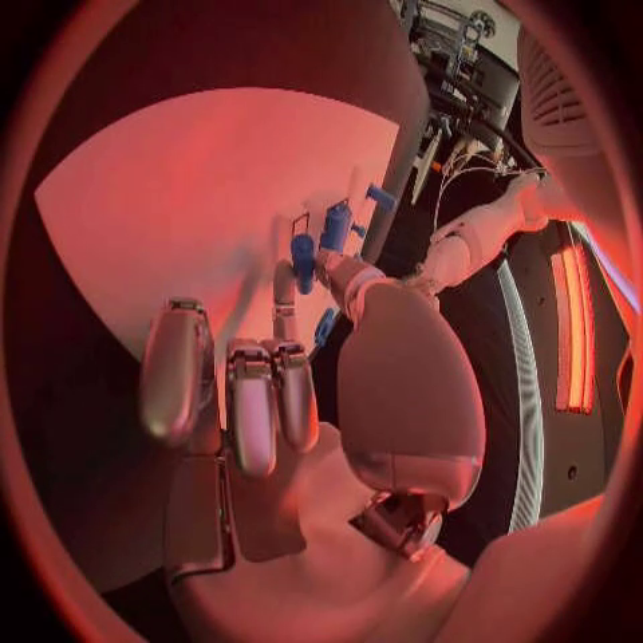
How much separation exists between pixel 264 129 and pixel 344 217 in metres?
0.087

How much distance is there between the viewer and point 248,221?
99 mm

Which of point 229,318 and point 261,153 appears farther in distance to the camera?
point 229,318

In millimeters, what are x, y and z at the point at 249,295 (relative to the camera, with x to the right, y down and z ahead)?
(-51, -16, 134)

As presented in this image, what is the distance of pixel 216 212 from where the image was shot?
0.077 meters

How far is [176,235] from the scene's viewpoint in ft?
0.208

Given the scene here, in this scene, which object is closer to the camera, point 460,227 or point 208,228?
point 208,228

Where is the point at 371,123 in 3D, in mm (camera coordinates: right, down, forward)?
(63, -178, 151)

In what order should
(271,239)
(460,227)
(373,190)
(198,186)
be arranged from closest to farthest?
(198,186) → (271,239) → (373,190) → (460,227)

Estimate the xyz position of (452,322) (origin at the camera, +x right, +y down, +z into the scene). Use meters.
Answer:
(1.098, 0.009, 1.214)

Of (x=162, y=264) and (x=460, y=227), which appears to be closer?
(x=162, y=264)

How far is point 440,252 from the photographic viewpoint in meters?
0.341

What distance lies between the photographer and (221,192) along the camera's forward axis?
0.073 m

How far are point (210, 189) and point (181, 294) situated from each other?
1.79 inches

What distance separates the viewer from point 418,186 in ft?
4.182

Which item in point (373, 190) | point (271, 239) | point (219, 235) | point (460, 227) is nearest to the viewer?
point (219, 235)

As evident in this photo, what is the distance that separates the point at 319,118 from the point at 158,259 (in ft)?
0.401

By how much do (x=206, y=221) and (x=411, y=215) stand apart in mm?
1959

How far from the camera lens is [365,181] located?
0.688ft

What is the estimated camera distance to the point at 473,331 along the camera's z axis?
3.965 ft

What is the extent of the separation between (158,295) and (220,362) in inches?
3.08

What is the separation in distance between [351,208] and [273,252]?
13.0 cm

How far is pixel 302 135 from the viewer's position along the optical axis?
95 mm
